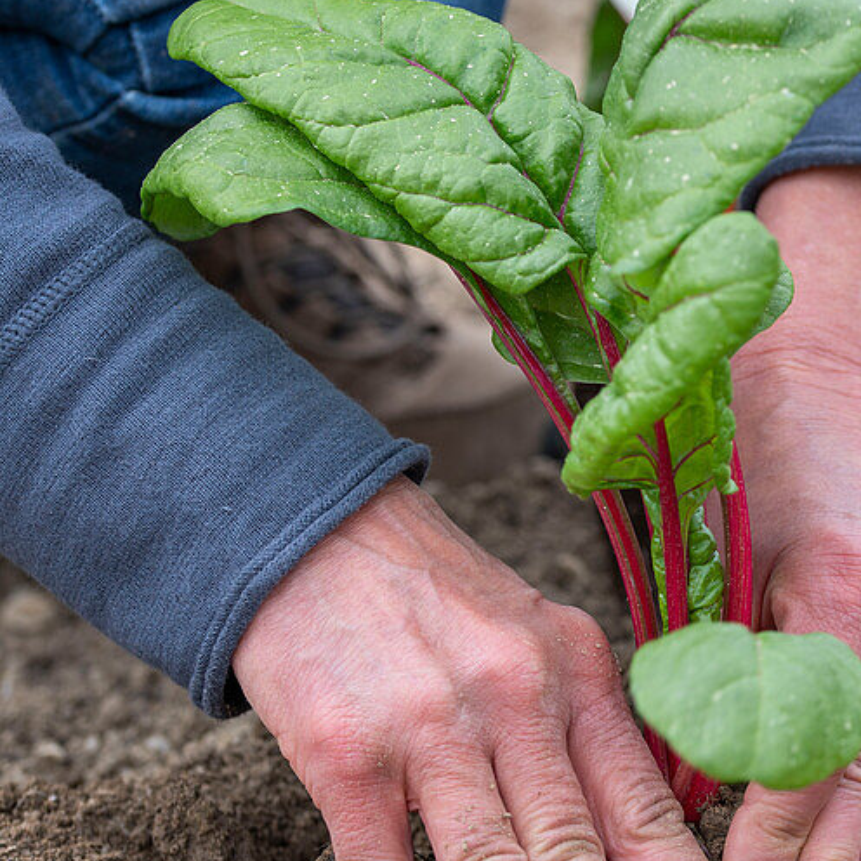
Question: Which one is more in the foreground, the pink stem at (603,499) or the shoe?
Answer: The pink stem.

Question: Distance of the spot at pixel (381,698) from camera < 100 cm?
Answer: Yes.

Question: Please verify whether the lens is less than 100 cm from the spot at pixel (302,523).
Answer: Yes.

